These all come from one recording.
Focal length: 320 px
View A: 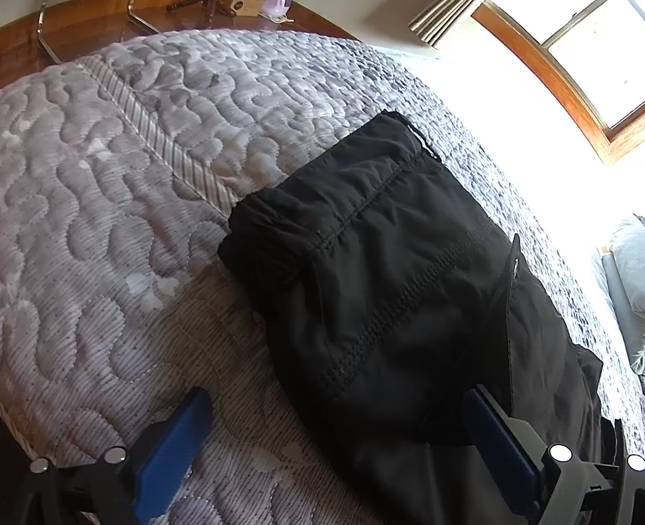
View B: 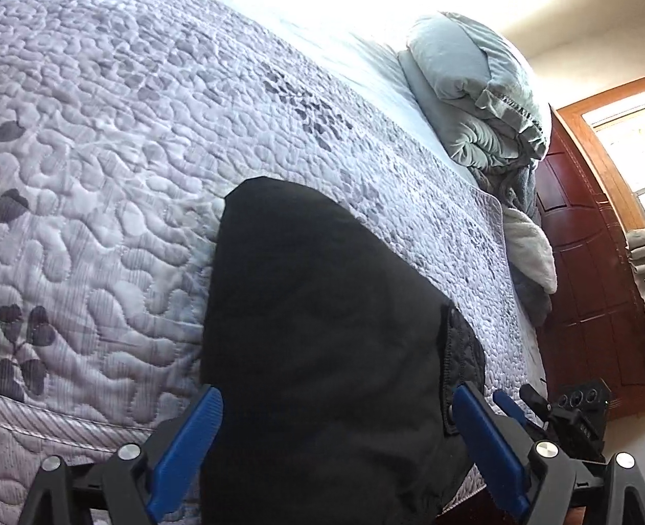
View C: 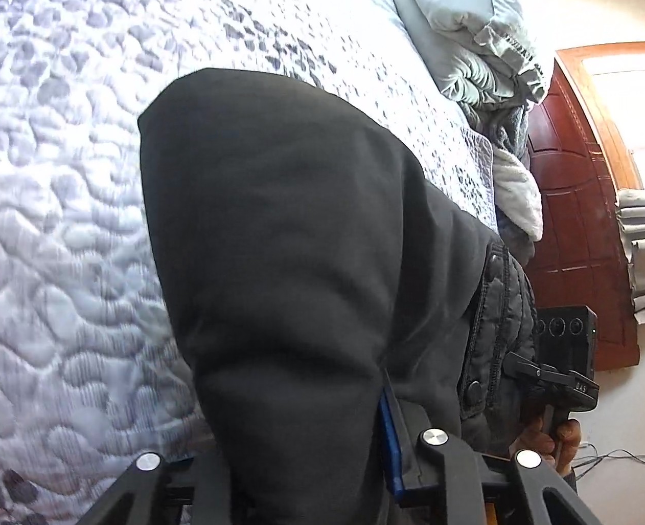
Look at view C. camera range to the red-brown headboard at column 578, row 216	101.6 centimetres
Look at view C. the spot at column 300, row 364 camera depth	7.2 centimetres
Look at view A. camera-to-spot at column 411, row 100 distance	45.1 centimetres
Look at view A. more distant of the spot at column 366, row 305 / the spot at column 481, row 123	the spot at column 481, row 123
